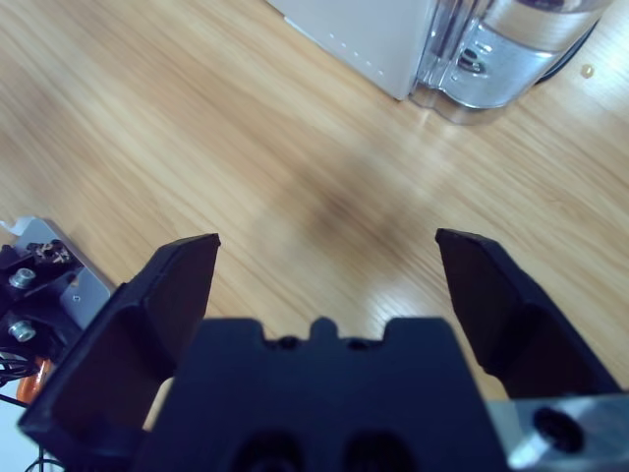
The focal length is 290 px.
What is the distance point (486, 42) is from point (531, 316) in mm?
152

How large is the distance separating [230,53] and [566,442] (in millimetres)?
309

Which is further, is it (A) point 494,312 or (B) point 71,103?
(B) point 71,103

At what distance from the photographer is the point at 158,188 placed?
252 millimetres

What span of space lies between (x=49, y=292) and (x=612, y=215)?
44.3 centimetres

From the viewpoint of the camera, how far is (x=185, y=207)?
248 mm

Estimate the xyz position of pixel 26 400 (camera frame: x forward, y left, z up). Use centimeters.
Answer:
(23.1, 24.6, -12.5)

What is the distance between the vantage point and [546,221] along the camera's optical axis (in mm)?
215

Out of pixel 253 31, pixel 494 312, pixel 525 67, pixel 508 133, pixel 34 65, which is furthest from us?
pixel 34 65

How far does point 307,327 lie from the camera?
23.2 cm

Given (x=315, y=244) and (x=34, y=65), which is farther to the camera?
(x=34, y=65)

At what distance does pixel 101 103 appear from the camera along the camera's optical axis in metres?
0.262

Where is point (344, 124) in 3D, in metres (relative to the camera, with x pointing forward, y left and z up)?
(0.236, -0.018, 0.102)

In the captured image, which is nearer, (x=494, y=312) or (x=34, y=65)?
(x=494, y=312)

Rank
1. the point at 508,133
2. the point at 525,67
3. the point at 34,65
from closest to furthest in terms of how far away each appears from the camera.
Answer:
the point at 525,67
the point at 508,133
the point at 34,65

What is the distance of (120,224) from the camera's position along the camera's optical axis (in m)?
0.254

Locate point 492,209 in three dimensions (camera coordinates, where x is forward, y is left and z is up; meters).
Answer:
(0.220, -0.128, 0.030)

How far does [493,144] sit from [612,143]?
88mm

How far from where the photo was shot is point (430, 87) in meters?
0.206

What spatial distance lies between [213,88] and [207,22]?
0.203 ft

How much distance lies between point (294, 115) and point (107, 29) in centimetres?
20.4

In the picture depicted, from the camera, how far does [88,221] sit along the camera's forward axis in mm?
258

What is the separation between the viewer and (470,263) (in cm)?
9.7
